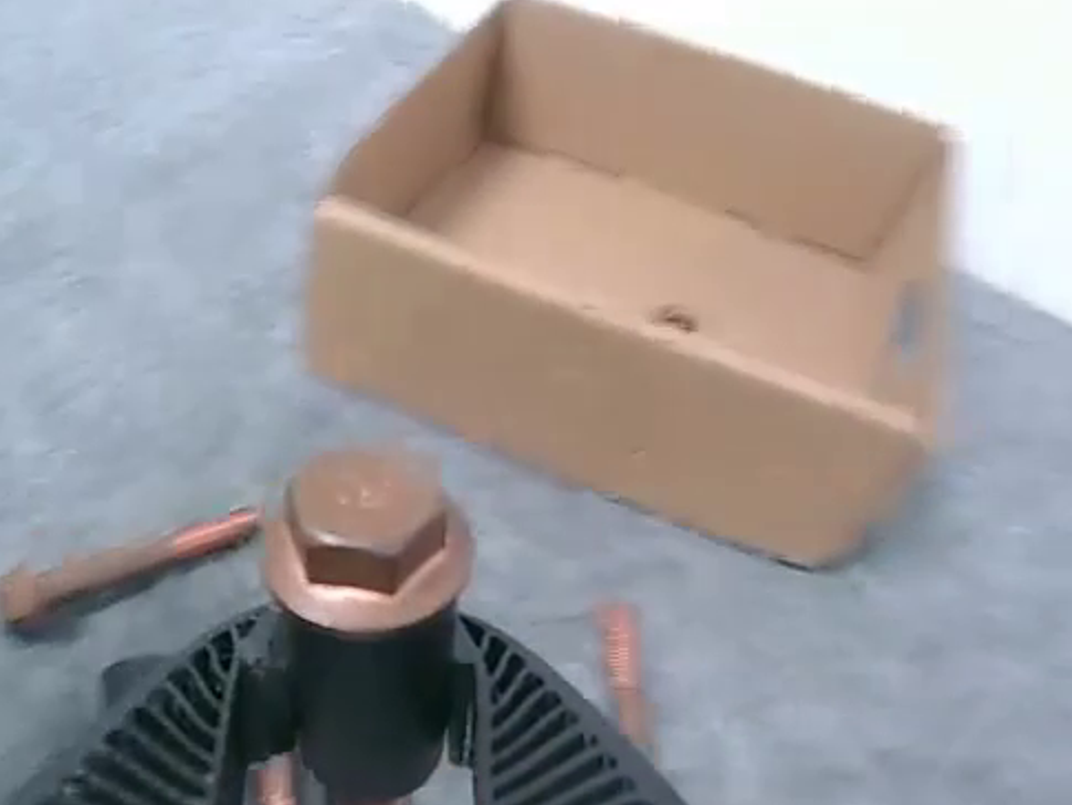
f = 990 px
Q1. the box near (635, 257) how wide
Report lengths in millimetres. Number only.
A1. 197

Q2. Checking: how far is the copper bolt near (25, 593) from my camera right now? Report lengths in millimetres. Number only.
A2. 258

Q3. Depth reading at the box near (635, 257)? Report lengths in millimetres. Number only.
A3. 416

